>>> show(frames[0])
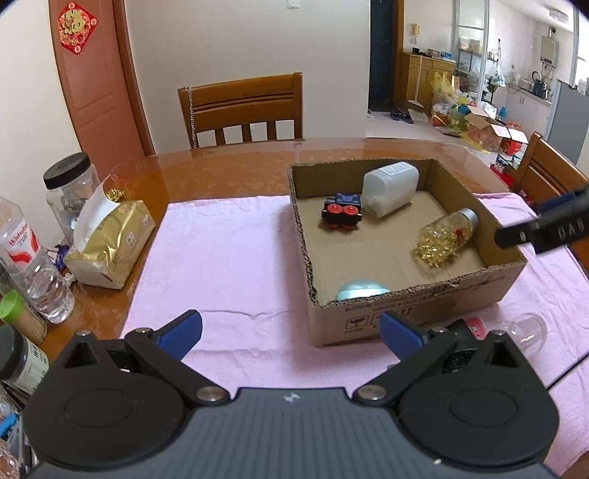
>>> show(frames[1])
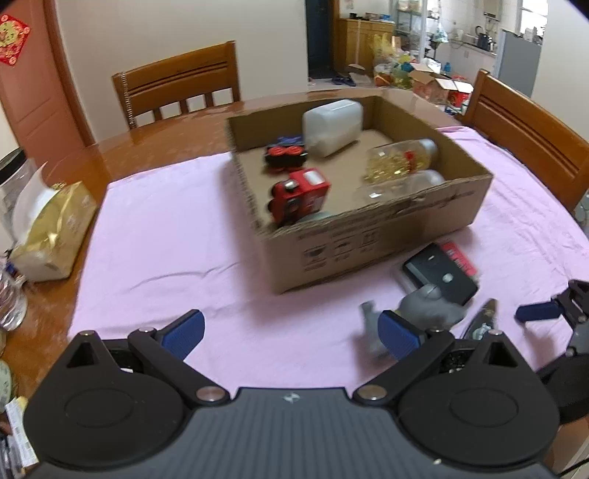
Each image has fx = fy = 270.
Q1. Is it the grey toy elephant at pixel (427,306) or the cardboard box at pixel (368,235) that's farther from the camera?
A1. The cardboard box, it's more distant.

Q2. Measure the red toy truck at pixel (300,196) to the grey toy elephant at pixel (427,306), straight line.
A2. Best guess: 13.4 cm.

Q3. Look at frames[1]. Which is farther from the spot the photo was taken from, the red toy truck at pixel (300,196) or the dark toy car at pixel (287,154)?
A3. The dark toy car is the farther one.

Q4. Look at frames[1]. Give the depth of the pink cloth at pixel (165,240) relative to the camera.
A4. It's roughly 28.5 cm from the lens.

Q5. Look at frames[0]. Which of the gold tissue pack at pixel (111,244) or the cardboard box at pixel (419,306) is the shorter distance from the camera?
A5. I'd say the cardboard box.

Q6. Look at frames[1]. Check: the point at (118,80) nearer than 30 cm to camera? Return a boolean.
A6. false

